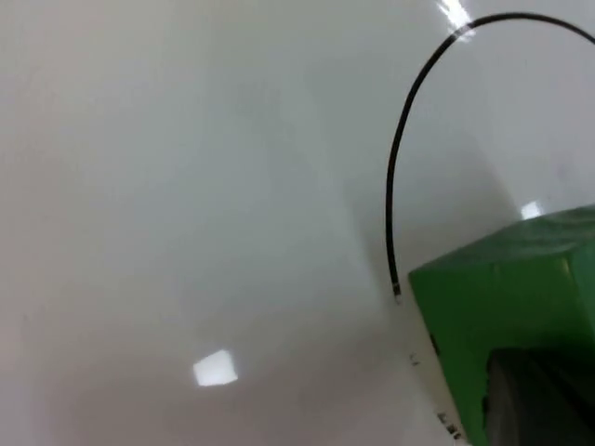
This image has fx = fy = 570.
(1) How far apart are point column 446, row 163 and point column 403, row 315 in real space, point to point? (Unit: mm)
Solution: 50 mm
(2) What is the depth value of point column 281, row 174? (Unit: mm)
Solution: 148 mm
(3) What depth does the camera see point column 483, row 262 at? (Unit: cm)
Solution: 12.9 cm
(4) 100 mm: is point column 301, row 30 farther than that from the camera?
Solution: yes
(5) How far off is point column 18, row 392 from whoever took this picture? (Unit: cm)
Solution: 11.5 cm
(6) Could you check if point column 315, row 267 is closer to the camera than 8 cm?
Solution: no
